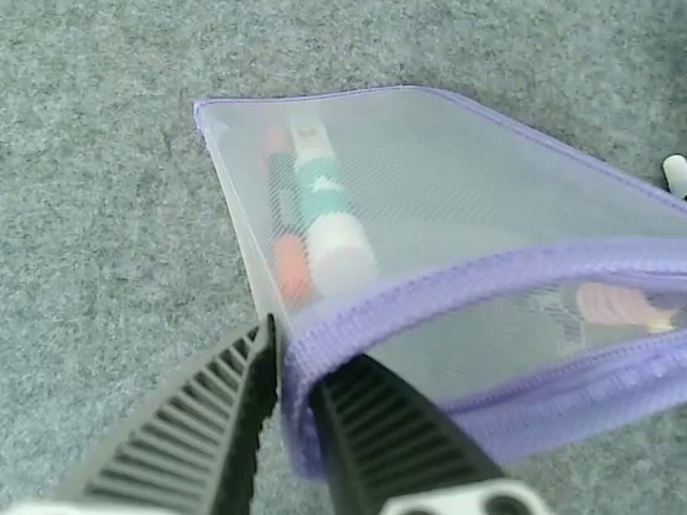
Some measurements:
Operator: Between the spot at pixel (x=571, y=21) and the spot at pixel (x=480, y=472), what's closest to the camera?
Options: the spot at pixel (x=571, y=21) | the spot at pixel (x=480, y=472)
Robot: the spot at pixel (x=480, y=472)
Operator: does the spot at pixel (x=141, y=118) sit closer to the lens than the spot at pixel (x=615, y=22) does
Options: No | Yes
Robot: Yes
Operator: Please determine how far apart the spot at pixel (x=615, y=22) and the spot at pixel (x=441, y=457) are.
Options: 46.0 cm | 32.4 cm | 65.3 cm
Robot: 32.4 cm
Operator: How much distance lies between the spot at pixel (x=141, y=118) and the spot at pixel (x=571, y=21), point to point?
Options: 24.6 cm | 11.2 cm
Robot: 24.6 cm
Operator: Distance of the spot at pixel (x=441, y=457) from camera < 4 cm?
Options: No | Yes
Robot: No
